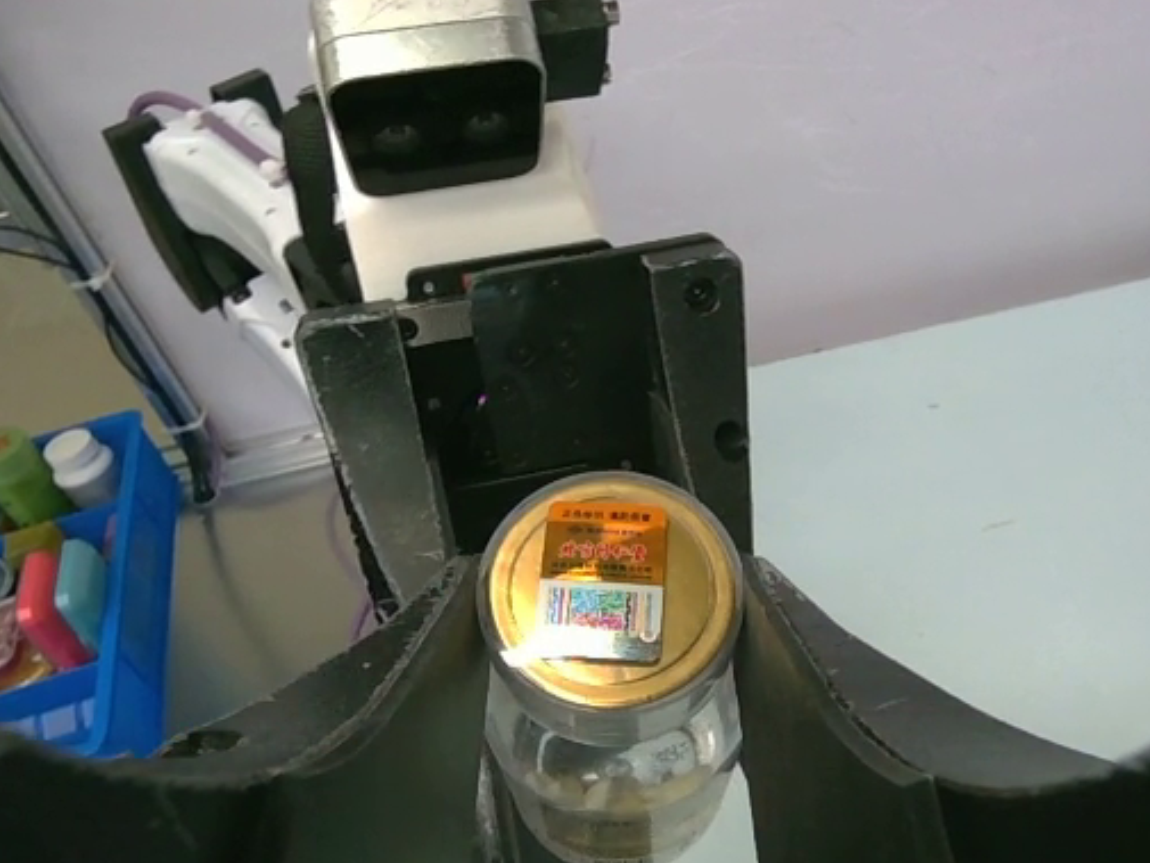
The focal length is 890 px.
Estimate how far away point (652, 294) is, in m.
0.20
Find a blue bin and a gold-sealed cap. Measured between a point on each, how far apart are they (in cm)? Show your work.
Blue bin: at (99, 711), depth ≈ 57.5 cm
Gold-sealed cap: at (691, 559), depth ≈ 13.5 cm
Offset across the image ≈ 37.7 cm
Depth offset = 57.5 - 13.5 = 44.0 cm
Straight-line distance = √(offset across the image² + depth offset²) = √(37.7² + 44.0²) = 57.9 cm
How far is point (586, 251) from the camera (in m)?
0.21
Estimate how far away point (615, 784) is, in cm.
14.7
